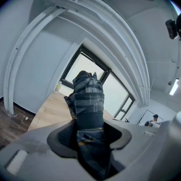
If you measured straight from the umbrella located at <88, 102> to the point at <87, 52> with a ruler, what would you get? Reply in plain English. distance from the umbrella located at <88, 102> to the point at <87, 52> is roughly 125.7 cm
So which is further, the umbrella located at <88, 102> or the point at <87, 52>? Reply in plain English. Between the point at <87, 52> and the umbrella located at <88, 102>, the one that lies farther from the camera is the point at <87, 52>.
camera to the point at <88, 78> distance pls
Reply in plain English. The point at <88, 78> sits 9.8 cm from the camera.
